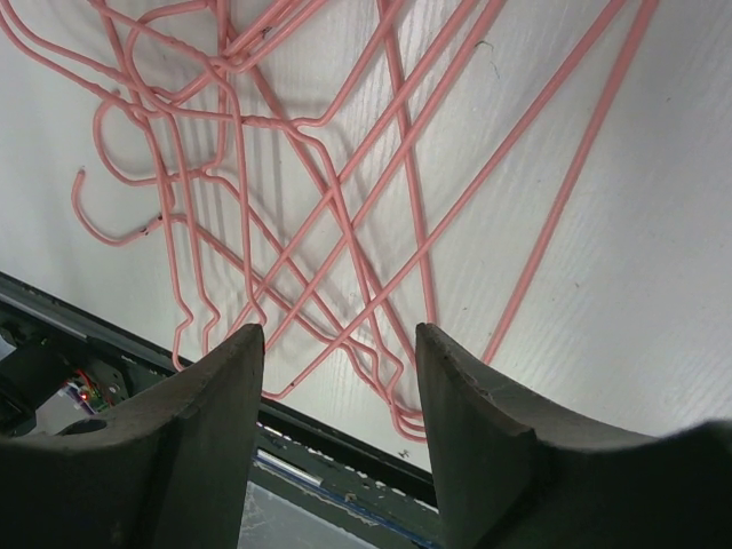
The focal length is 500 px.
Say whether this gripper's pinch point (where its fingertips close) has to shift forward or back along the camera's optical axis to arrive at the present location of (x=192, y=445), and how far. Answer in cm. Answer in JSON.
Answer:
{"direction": "back", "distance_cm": 7.0}

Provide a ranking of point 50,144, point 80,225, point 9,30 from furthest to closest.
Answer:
point 80,225 > point 50,144 > point 9,30

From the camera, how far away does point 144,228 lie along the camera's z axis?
1.156ft

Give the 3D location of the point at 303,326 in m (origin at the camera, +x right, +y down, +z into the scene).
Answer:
(-0.043, 0.036, 0.338)

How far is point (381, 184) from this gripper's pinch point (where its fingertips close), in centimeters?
11.8

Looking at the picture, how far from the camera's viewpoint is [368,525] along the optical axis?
0.468m

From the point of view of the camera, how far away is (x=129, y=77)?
0.277 meters

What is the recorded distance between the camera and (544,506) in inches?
2.30

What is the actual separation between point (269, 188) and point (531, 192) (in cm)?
14.3

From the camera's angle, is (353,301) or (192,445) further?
(353,301)

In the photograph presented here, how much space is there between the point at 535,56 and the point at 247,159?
0.160m

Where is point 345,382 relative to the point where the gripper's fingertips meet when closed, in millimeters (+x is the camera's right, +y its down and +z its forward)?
(-6, 62, 213)

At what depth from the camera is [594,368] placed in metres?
0.269

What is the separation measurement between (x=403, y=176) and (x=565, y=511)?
0.206m

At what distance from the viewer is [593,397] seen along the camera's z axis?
11.02 inches

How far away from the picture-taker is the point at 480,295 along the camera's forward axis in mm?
270

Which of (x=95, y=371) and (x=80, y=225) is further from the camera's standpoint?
(x=95, y=371)

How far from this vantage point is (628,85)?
7.40 inches

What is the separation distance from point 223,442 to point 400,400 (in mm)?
259

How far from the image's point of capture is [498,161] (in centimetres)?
22.0

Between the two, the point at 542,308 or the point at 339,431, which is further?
the point at 339,431

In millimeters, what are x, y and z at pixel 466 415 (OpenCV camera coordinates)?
(18, 26, 92)

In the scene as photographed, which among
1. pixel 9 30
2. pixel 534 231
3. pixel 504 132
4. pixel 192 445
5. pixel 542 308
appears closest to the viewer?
pixel 192 445

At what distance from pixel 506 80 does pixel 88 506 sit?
8.00 inches

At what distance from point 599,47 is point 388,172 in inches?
3.94

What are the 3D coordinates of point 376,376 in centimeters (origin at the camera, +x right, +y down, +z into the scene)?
(0.7, 6.9, 33.4)

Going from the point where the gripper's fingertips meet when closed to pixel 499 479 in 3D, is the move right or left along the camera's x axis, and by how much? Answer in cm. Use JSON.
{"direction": "right", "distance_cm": 2.8}
